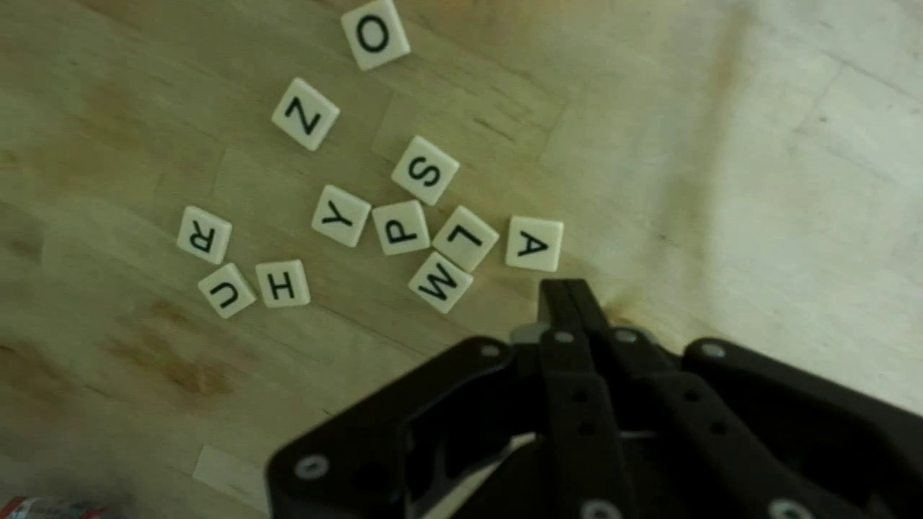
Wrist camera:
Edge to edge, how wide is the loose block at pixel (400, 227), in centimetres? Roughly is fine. roughly 2 centimetres
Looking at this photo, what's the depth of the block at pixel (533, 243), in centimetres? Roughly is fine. The camera is 19 centimetres from the block at pixel (533, 243).
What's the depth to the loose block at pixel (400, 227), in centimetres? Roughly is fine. Approximately 20 centimetres.
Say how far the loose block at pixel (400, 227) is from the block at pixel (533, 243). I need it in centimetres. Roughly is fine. They're about 5 centimetres apart.
